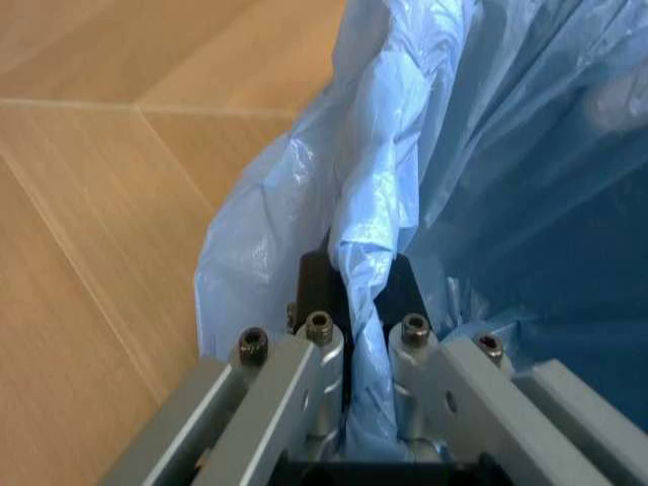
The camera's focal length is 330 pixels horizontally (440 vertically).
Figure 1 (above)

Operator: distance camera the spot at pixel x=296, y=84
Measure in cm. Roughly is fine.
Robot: The camera sees the spot at pixel x=296, y=84 at a depth of 44cm.
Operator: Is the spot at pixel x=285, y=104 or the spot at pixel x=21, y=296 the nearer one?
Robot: Comparing the spot at pixel x=285, y=104 and the spot at pixel x=21, y=296, the smaller distance from the camera belongs to the spot at pixel x=21, y=296.
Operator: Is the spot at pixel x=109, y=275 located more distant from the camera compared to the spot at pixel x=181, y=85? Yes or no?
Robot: no
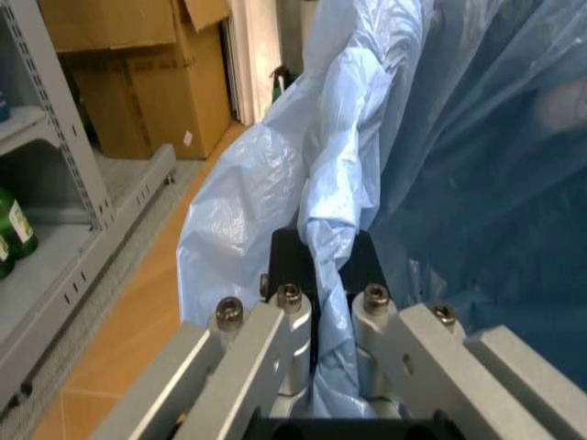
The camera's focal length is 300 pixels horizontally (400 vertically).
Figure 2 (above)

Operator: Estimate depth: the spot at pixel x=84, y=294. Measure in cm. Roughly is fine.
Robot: In camera coordinates, the spot at pixel x=84, y=294 has a depth of 73cm.
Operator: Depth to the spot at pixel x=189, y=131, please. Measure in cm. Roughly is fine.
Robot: Seen from the camera, the spot at pixel x=189, y=131 lies at a depth of 117cm.
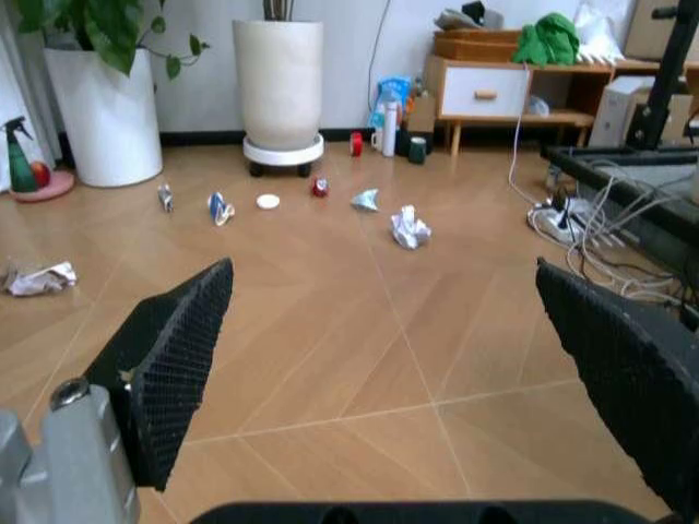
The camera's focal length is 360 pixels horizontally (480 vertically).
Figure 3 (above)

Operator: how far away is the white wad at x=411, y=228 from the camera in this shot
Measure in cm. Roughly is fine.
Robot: Seen from the camera, the white wad at x=411, y=228 lies at a depth of 118cm.
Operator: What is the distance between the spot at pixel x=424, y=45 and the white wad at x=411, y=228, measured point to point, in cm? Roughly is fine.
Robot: In the real scene, the spot at pixel x=424, y=45 and the white wad at x=411, y=228 are separated by 117cm, point to point.
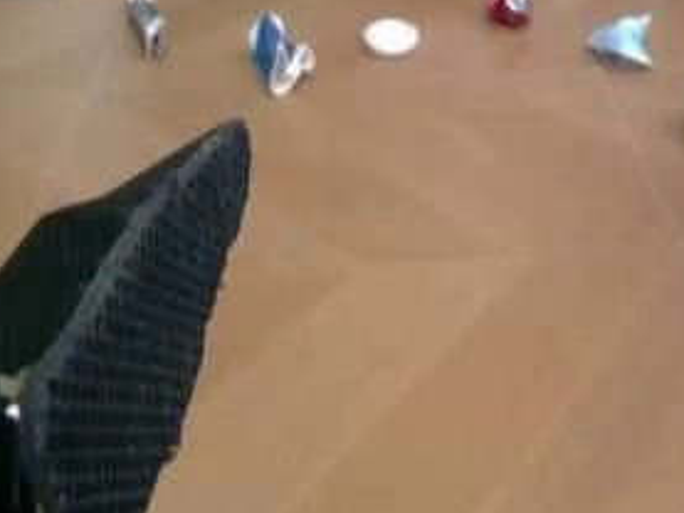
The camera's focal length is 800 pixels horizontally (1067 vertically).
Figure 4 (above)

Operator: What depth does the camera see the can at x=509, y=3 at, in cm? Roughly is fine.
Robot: From where the picture was taken, the can at x=509, y=3 is about 132cm away.
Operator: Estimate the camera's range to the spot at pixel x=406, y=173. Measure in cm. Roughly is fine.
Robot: In camera coordinates, the spot at pixel x=406, y=173 has a depth of 106cm.
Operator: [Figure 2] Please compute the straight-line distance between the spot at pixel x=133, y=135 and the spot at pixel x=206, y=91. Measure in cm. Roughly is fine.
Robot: In the real scene, the spot at pixel x=133, y=135 and the spot at pixel x=206, y=91 are separated by 34cm, point to point.
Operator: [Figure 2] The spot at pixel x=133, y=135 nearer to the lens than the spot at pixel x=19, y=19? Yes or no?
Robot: no
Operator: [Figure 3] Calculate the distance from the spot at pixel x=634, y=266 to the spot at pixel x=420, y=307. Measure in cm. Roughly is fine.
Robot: The distance from the spot at pixel x=634, y=266 to the spot at pixel x=420, y=307 is 72cm.
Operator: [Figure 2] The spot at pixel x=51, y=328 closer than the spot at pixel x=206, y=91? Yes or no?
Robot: yes
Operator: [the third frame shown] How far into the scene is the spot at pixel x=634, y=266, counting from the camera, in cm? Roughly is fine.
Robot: The spot at pixel x=634, y=266 sits 110cm from the camera.
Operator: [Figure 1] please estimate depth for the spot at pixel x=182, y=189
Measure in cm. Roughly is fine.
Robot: The image puts the spot at pixel x=182, y=189 at a depth of 37cm.
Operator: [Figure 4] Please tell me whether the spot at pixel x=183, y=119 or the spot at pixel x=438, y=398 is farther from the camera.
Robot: Between the spot at pixel x=183, y=119 and the spot at pixel x=438, y=398, the greater distance from the camera belongs to the spot at pixel x=183, y=119.
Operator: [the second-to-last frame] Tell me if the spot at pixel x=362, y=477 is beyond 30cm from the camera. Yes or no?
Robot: yes
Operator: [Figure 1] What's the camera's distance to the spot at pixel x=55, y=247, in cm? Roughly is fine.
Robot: The z-distance from the camera to the spot at pixel x=55, y=247 is 34cm.
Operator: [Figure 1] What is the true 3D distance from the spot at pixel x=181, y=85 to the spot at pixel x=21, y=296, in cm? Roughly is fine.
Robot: Measured in 3D, the distance from the spot at pixel x=181, y=85 to the spot at pixel x=21, y=296 is 25cm.
